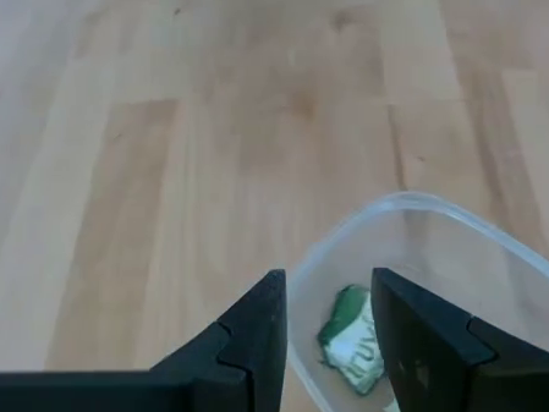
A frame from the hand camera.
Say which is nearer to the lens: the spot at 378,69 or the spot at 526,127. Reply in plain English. From the camera's viewpoint, the closer of the spot at 378,69 and the spot at 526,127 is the spot at 526,127.
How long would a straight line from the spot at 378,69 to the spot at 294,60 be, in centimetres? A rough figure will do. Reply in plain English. A string stretched from the spot at 378,69 to the spot at 294,60 would measure 6cm.
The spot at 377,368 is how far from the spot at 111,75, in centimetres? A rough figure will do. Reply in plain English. Measured point to point, the spot at 111,75 and the spot at 377,368 are 26cm apart.
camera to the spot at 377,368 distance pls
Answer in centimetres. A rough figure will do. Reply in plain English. In camera coordinates, the spot at 377,368 has a depth of 17cm.
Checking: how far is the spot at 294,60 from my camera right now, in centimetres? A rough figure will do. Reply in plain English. In camera coordinates, the spot at 294,60 has a depth of 27cm.
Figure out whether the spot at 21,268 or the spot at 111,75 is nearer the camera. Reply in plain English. Weighing the spot at 111,75 against the spot at 21,268 for camera distance, the nearer is the spot at 21,268.
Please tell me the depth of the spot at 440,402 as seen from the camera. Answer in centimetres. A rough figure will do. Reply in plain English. The z-distance from the camera to the spot at 440,402 is 7cm.
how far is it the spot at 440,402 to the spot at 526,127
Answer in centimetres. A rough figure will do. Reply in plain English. The straight-line distance between the spot at 440,402 and the spot at 526,127 is 21cm.
